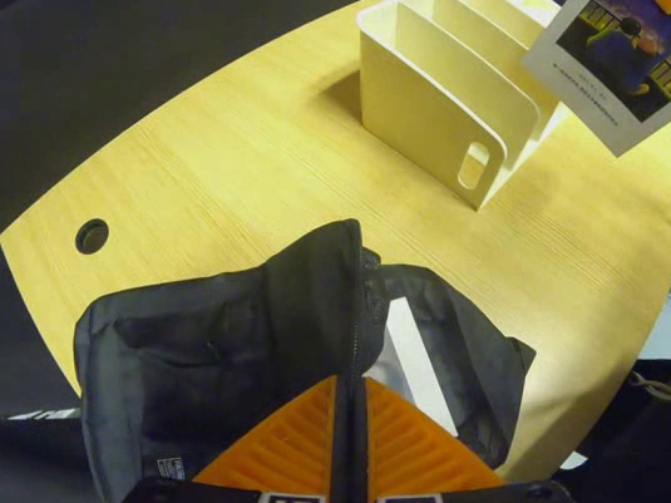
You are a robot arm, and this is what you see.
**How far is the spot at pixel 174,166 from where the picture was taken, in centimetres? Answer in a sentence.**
From the lens, the spot at pixel 174,166 is about 51.4 centimetres away.

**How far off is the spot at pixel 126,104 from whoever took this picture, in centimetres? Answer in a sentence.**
From the viewpoint of this photo, the spot at pixel 126,104 is 49.1 centimetres away.

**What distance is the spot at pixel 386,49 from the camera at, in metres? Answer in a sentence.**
The estimated depth of the spot at pixel 386,49 from the camera is 0.377 metres.

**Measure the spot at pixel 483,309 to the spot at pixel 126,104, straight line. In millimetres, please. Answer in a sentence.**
A string stretched from the spot at pixel 483,309 to the spot at pixel 126,104 would measure 576 millimetres.

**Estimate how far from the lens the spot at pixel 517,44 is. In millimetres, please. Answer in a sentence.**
The z-distance from the camera to the spot at pixel 517,44 is 426 millimetres.

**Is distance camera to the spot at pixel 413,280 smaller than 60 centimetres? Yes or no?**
yes

